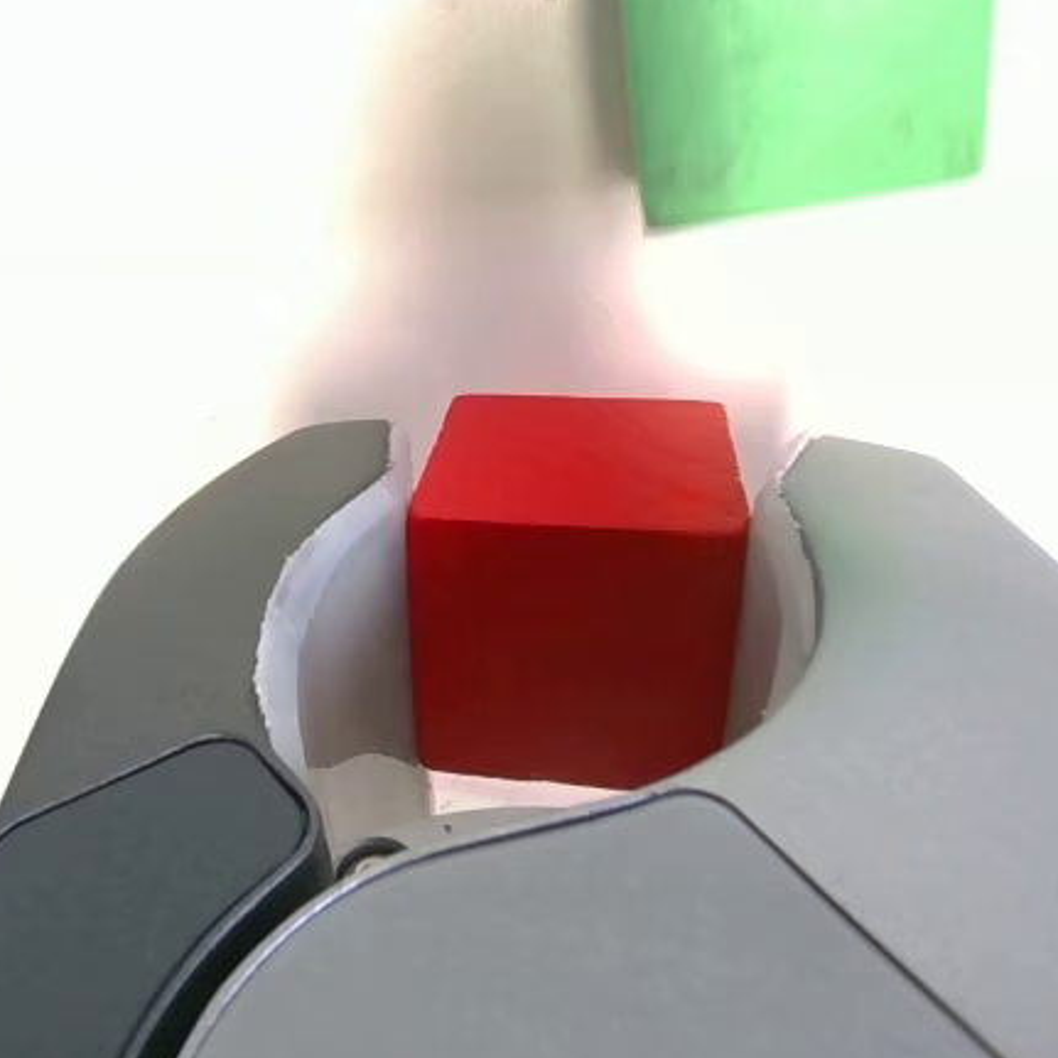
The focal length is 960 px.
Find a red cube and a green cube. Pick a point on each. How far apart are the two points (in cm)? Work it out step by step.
Red cube: at (639, 592), depth ~ 10.5 cm
Green cube: at (808, 65), depth ~ 11.1 cm
Offset across the image ~ 6.5 cm
Depth offset = 11.1 - 10.5 = 0.6 cm
Straight-line distance = sqrt(offset across the image**2 + depth offset**2) = sqrt(6.5**2 + 0.6**2) = 6.5 cm
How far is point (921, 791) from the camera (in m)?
0.06
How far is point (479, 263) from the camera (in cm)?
16.9
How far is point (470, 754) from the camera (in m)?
0.12
